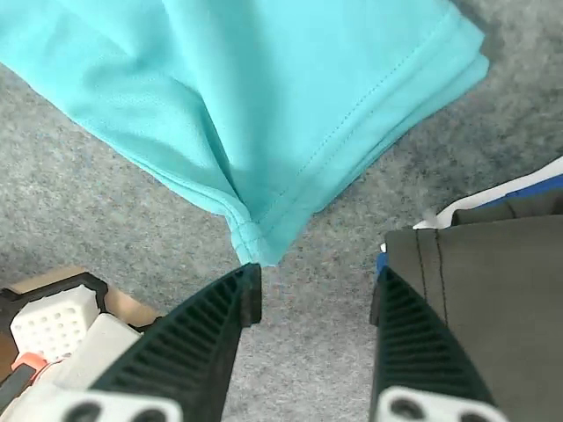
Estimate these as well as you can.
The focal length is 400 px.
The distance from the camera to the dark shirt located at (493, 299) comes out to 0.138 m.
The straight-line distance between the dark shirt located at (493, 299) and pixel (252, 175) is 0.110 m.
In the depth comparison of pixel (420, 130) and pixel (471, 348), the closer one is pixel (471, 348).
